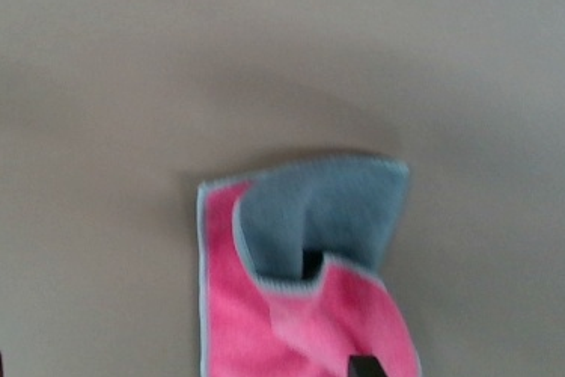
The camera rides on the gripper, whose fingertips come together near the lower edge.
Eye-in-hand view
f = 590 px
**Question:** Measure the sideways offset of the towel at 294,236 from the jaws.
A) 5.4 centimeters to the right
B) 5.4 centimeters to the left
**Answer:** A

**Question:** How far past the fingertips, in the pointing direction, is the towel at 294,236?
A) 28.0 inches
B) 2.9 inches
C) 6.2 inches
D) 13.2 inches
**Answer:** C

